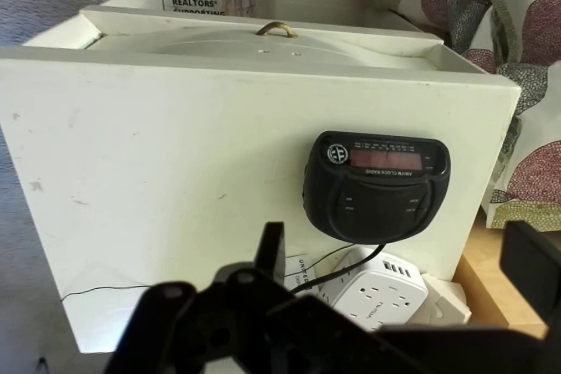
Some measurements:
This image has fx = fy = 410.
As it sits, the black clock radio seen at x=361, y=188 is 2.0 inches tall.
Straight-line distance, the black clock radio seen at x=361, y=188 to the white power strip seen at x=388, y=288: 5.7 inches.
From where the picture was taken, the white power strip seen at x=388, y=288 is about 17.5 inches away.
